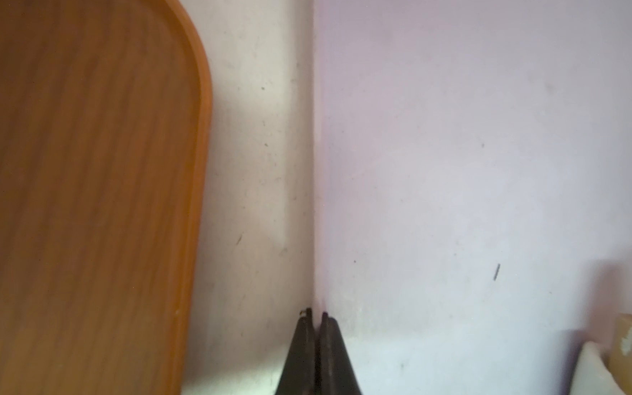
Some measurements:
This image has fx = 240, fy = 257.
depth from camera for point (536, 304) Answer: Its depth is about 12.0 centimetres.
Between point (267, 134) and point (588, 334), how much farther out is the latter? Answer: By about 4.3 centimetres.
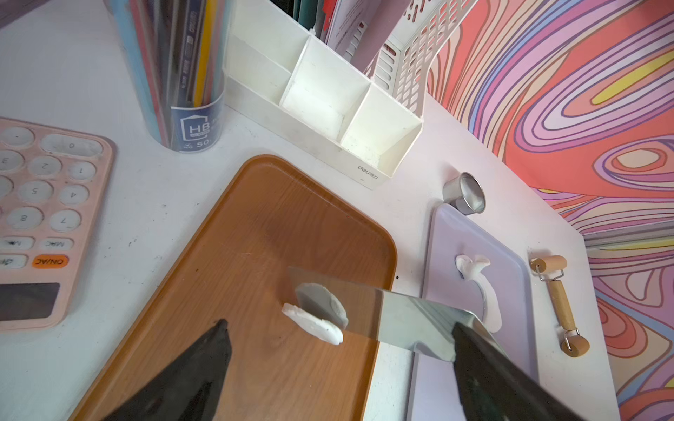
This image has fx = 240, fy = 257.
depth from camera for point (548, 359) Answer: Its depth is about 43.8 centimetres.
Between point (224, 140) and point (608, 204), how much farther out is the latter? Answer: By about 35.6 centimetres.
